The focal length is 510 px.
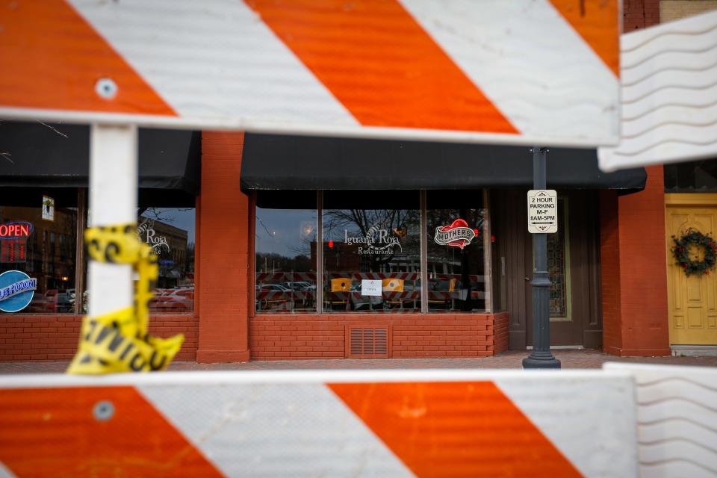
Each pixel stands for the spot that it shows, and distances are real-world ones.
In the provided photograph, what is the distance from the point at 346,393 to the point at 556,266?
9.07 metres

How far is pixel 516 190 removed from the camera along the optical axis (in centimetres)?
992

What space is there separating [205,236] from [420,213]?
378 centimetres

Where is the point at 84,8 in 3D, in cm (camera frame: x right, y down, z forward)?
(-96, -81, 179)

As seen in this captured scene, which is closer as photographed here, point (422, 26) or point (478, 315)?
point (422, 26)

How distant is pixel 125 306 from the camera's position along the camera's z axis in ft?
6.02

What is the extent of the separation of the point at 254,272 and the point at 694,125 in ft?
25.3

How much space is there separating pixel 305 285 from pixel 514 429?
7.41 metres

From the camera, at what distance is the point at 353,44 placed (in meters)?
1.90

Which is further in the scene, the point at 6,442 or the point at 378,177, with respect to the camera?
the point at 378,177

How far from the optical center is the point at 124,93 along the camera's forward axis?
5.89 feet

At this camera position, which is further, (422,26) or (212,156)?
(212,156)

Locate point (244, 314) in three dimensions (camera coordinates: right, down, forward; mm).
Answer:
(-1928, 1283, 8656)

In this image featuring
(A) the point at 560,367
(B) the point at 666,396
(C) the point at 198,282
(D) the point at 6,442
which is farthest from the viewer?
(C) the point at 198,282

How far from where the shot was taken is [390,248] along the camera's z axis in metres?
9.16

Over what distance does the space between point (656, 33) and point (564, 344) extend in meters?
8.66

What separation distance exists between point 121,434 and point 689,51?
103 inches

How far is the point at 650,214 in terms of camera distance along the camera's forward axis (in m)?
8.97

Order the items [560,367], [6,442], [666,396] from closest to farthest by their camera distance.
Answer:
[6,442], [666,396], [560,367]

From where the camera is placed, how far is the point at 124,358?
181cm

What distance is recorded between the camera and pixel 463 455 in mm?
1848

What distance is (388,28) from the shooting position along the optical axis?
1931 mm

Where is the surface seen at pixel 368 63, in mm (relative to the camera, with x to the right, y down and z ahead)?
(38, -656, 1907)
